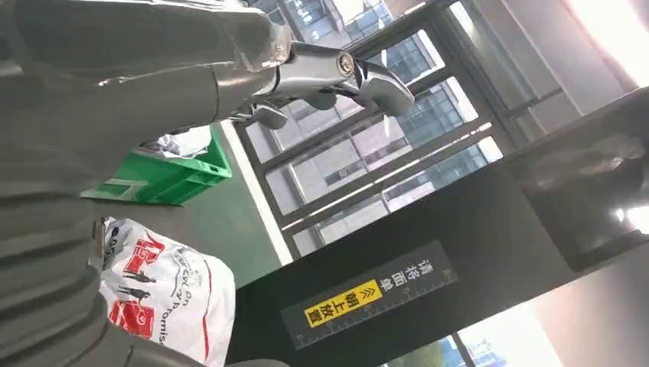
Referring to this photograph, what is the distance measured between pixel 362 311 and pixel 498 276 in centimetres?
14.1

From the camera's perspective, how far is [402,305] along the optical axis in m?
0.338

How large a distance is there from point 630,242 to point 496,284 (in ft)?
0.425

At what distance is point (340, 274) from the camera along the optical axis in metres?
0.358

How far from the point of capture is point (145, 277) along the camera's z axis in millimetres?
198

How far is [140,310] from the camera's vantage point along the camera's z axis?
0.639 ft

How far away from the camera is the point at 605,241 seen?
310 mm

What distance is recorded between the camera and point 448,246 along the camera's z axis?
1.103ft

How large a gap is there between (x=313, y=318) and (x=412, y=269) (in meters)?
0.120

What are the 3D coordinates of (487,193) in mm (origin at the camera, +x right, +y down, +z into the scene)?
(161, 9, 335)

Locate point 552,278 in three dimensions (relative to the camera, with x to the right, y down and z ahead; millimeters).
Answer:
(214, 90, 312)

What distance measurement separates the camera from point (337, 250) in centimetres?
36.4

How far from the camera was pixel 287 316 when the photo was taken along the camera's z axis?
36.4 centimetres

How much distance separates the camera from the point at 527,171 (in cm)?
33.1

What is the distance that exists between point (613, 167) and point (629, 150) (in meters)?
0.023

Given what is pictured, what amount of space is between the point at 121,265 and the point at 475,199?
0.311 metres

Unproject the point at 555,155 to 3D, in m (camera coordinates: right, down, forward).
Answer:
(0.228, -0.030, 0.329)

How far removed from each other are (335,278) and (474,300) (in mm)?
143
